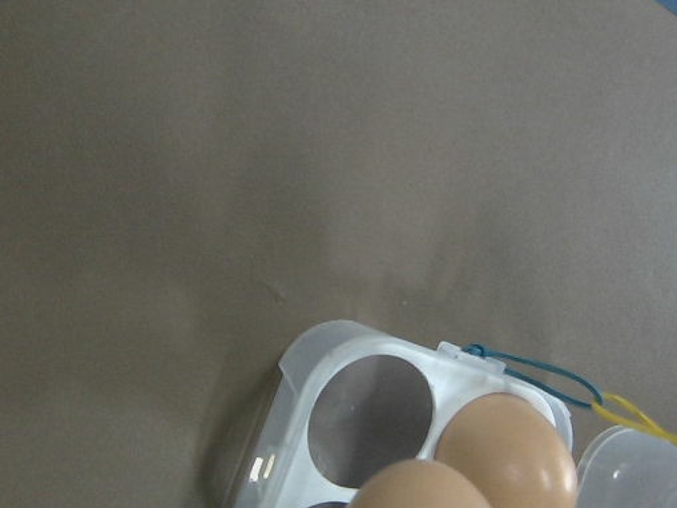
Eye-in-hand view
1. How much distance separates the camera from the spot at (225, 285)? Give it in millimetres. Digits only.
199
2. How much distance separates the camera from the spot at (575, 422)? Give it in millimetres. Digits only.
260
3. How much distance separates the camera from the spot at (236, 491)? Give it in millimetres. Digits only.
208
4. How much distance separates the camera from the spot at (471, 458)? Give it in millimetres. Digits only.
186
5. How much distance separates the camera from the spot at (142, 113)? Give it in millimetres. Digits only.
185
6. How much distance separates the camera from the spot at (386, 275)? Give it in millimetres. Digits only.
220
